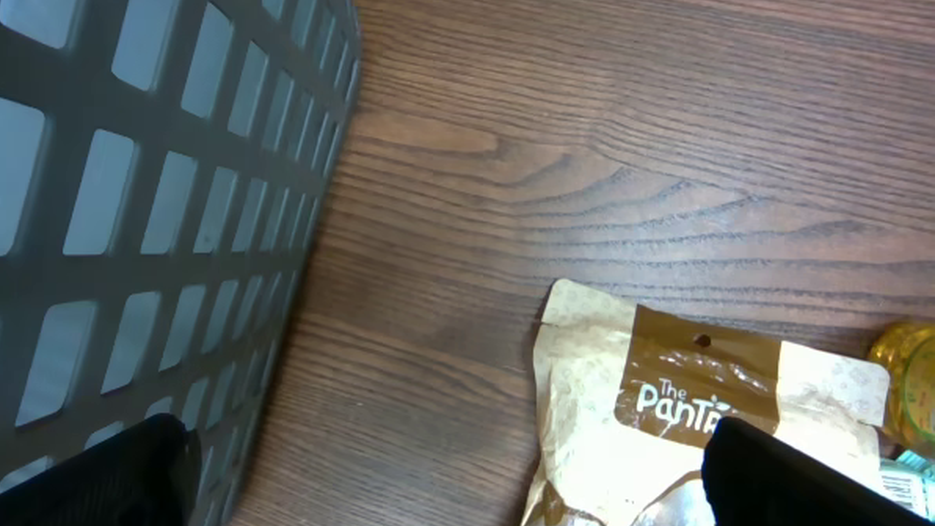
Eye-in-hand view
Increasing the gripper's distance from the grey basket at (145, 99) requires a lateral move to the right.
the way the yellow liquid bottle has to move sideways to be horizontally centred in the shot: left.
depth from camera, the yellow liquid bottle vs the grey basket at (145, 99): farther
best vertical move in the frame to get away from the grey basket at (145, 99): down
Vertical direction in the photo, the grey basket at (145, 99) to the yellow liquid bottle: down.
